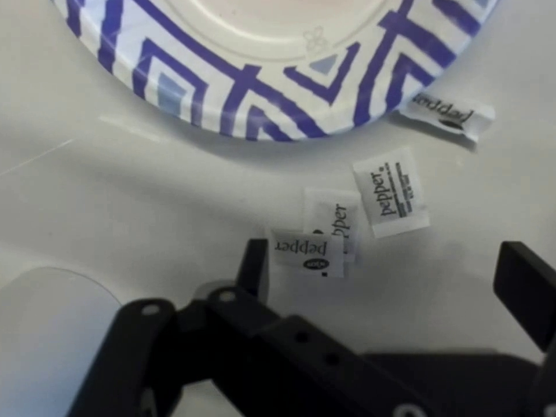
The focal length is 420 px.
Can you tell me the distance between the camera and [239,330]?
0.099m

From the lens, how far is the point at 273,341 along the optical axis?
8.9 cm

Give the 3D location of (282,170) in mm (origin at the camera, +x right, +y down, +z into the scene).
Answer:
(2, -17, 189)

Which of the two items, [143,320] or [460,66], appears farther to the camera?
[460,66]

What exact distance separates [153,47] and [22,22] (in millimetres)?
71

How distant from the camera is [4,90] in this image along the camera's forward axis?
0.632ft

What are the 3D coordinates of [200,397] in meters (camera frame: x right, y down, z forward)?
(-0.047, 0.115, 0.261)

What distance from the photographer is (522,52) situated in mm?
155

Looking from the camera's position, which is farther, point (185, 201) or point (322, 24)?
point (185, 201)

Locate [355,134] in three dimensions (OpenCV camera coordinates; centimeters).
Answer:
(3.3, -3.1, 17.7)

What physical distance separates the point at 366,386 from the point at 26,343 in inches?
6.59

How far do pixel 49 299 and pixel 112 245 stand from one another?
0.037 metres

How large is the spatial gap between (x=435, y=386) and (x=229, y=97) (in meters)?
0.110

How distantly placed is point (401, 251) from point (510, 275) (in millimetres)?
58

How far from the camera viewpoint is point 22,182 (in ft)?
0.694

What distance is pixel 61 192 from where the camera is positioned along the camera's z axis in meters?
0.211

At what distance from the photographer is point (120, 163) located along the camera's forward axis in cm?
20.0

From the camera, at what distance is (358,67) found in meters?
0.143

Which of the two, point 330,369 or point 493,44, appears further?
point 493,44

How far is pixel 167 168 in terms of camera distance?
197 mm

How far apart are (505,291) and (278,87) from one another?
109 millimetres

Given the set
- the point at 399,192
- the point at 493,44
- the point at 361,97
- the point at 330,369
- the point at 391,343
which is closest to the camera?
the point at 330,369

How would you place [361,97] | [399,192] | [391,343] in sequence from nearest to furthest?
[361,97]
[399,192]
[391,343]
